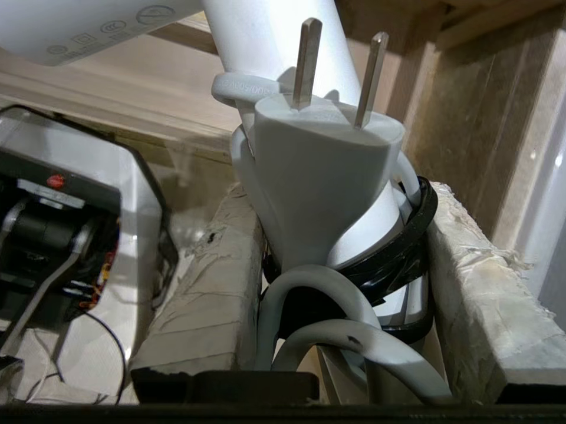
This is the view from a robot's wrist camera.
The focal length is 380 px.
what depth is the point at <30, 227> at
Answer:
87.7 centimeters.
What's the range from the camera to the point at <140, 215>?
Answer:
87.0 centimeters.
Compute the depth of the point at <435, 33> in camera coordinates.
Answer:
74.9 centimeters.
